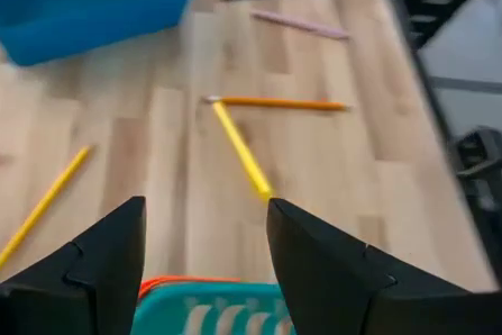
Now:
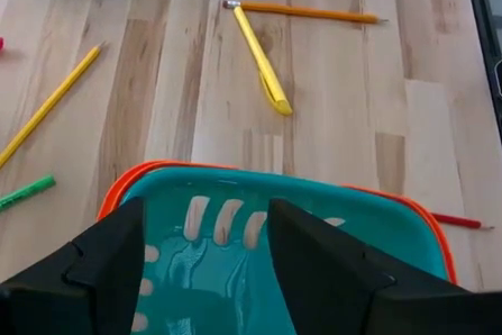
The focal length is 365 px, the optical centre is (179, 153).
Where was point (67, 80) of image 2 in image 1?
[58, 183]
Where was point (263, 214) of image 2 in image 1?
[262, 314]
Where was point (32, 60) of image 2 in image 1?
[21, 164]
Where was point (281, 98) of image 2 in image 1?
[266, 189]
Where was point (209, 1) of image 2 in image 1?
[190, 97]
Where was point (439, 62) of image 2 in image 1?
[402, 144]
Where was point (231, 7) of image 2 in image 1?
[212, 102]
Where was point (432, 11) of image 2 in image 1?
[389, 97]
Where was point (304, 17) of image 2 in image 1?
[279, 108]
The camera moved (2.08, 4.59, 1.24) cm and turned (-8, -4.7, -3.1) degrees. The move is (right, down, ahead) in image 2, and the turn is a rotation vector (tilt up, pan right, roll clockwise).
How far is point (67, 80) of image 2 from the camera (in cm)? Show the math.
Match in image 1: (58, 183)
Lens distortion: small
Corrected for the turn = (58, 183) rotated by (8, 4.7, 3.1) degrees = (90, 126)
Parallax in y = 126 - 80 = 46 px
Pixels from centre = 126 - 153 = -27 px
Depth = (focal length * move down - pixels from centre * move ahead) / parallax = (365 * 4.59 - (-27) * 1.24) / 46 = (1675.35 - (-33.48)) / 46 = 1708.83 / 46 = 37.1 cm
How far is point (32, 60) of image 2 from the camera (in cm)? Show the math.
Match in image 1: (21, 164)
Lens distortion: small
Corrected for the turn = (21, 164) rotated by (8, 4.7, 3.1) degrees = (55, 106)
Parallax in y = 106 - 60 = 46 px
Pixels from centre = 106 - 153 = -47 px
Depth = (focal length * move down - pixels from centre * move ahead) / parallax = (365 * 4.59 - (-47) * 1.24) / 46 = (1675.35 - (-58.28)) / 46 = 1733.63 / 46 = 37.7 cm
